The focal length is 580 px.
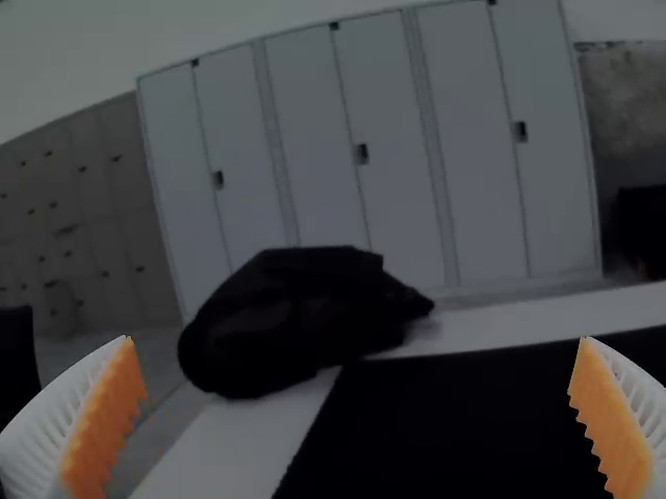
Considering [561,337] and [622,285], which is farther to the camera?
[622,285]

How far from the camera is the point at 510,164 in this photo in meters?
3.380

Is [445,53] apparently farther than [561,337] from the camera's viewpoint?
Yes

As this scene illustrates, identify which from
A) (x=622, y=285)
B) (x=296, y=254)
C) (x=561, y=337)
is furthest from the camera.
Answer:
(x=622, y=285)

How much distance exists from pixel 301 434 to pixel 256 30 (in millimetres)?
3260

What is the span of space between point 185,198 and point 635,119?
3.232 meters

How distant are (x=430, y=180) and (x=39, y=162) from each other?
10.286 feet

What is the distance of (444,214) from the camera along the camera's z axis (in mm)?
3539

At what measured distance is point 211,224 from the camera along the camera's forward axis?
3.832 m

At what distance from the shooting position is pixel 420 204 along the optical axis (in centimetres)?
355.4

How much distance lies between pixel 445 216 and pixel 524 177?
0.561 meters

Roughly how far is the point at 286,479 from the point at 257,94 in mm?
3247

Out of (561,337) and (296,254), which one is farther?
(296,254)

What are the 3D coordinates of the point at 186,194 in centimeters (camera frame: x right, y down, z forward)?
(-122.5, -45.0, 380.6)

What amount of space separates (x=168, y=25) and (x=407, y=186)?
2023 millimetres

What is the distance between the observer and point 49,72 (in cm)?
365.8

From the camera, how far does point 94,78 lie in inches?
143.92

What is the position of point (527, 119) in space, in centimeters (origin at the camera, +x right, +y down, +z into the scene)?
(99.6, -85.6, 327.7)

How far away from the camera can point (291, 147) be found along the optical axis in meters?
3.589

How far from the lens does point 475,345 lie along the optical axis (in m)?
0.976

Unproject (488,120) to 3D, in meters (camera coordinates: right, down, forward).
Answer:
(0.760, -0.848, 3.326)

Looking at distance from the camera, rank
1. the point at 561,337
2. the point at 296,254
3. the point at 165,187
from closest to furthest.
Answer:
the point at 561,337 → the point at 296,254 → the point at 165,187

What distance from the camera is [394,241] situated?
3.647 metres
